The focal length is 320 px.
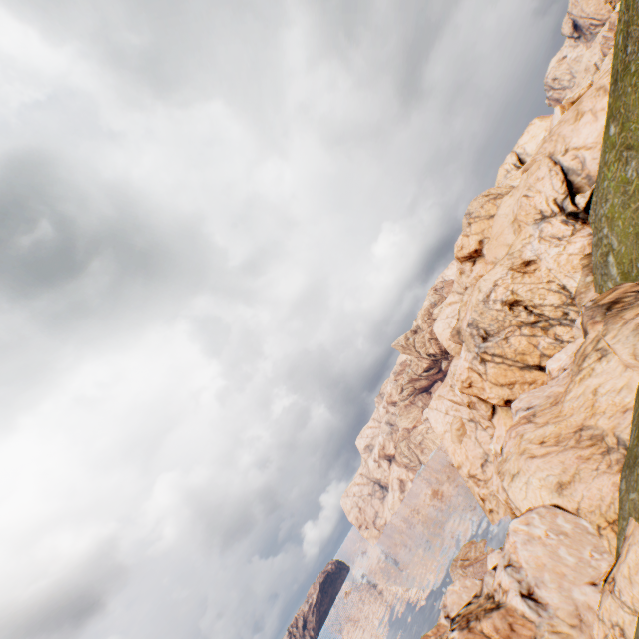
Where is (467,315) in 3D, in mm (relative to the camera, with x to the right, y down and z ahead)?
(23522, -713, 50688)

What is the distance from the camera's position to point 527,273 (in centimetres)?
4425

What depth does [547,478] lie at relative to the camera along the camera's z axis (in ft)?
71.6

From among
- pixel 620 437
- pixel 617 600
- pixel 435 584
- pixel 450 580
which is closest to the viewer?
pixel 617 600

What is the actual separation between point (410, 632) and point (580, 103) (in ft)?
316

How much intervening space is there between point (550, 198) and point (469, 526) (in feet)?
219

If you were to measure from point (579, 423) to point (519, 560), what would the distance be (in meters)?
10.7

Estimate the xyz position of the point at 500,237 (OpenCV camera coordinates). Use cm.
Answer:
(3050, -1387, 5378)

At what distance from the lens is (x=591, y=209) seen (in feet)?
129

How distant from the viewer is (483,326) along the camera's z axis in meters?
47.4

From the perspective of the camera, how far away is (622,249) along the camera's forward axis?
28141mm

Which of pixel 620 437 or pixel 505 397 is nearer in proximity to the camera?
pixel 620 437

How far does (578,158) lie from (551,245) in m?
10.8

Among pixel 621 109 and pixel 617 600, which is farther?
pixel 621 109

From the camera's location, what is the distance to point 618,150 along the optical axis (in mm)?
29000

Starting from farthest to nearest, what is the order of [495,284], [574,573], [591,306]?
[495,284] > [591,306] > [574,573]

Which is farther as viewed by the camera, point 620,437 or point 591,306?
point 591,306

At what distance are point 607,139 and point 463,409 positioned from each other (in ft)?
169

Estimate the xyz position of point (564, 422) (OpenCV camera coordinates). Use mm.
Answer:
(18628, 7853, 24281)

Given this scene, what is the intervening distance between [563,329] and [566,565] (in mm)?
31448

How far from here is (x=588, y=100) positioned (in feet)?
125

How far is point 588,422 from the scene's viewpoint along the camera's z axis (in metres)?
22.3

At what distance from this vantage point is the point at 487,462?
214 ft
